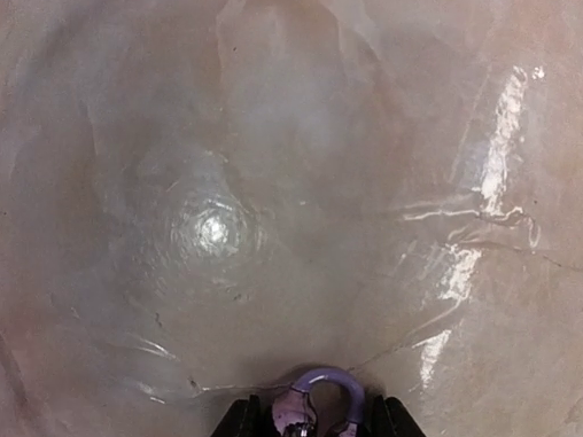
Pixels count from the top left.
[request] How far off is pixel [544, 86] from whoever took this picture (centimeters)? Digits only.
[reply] 8.6
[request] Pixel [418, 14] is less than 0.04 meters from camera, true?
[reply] no
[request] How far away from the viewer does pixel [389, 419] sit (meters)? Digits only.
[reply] 0.081
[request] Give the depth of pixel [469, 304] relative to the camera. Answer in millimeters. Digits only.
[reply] 92
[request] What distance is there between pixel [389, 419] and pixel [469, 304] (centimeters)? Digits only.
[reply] 3.4
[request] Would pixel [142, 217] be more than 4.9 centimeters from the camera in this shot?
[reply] yes
